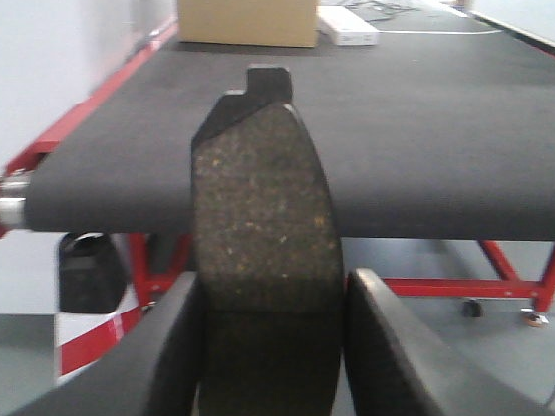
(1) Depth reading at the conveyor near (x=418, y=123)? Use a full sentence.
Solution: Looking through the camera, the conveyor near (x=418, y=123) is about 97 cm away.
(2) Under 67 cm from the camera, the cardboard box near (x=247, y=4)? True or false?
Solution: false
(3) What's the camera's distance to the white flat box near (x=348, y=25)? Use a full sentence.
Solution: The distance between the lens and the white flat box near (x=348, y=25) is 167 cm.
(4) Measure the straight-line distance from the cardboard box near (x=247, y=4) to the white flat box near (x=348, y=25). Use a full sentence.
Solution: The cardboard box near (x=247, y=4) and the white flat box near (x=348, y=25) sit about 38 cm from each other.
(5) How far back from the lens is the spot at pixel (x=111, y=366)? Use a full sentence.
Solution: As far as I can tell, the spot at pixel (x=111, y=366) is 8 cm from the camera.
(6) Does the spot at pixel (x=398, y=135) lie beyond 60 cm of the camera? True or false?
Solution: true
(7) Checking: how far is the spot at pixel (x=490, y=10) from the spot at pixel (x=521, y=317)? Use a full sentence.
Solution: As the crow flies, the spot at pixel (x=490, y=10) to the spot at pixel (x=521, y=317) is 133 cm.
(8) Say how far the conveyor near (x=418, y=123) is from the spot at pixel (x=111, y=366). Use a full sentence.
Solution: The Euclidean distance from the conveyor near (x=418, y=123) to the spot at pixel (x=111, y=366) measures 97 cm.
